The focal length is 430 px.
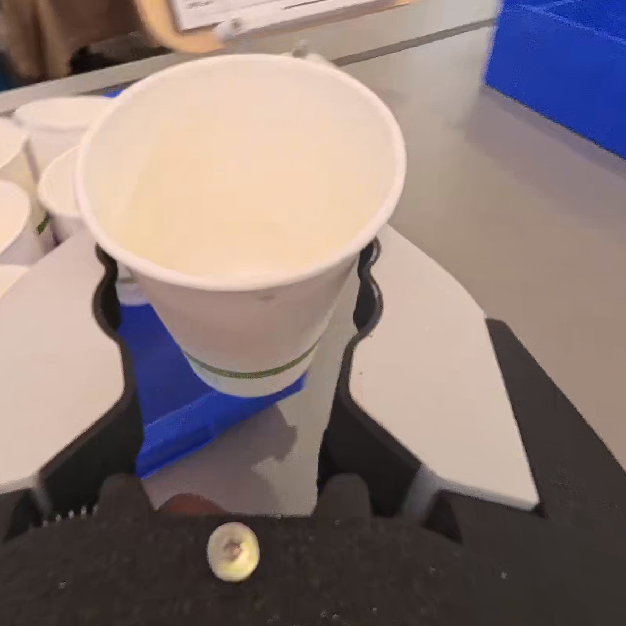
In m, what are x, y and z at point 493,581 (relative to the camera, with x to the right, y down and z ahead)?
(0.018, 0.028, 0.056)

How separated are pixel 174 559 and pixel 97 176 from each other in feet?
0.300

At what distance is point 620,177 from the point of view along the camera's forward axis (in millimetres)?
471

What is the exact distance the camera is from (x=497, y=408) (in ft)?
0.259

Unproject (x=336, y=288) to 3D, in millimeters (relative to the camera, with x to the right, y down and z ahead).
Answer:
(5, -8, 117)

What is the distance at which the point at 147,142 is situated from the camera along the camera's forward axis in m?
0.121

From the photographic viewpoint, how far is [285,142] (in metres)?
0.138

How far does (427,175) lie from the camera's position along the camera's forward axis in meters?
0.457

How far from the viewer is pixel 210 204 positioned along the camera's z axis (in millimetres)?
147

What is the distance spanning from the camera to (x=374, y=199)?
11.3cm

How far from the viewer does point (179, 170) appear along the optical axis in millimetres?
133

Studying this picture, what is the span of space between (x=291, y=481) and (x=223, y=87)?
22.7 cm

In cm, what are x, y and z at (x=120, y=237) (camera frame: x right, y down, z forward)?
(-5.4, -2.2, 11.0)

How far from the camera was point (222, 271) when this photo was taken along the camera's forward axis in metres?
0.162
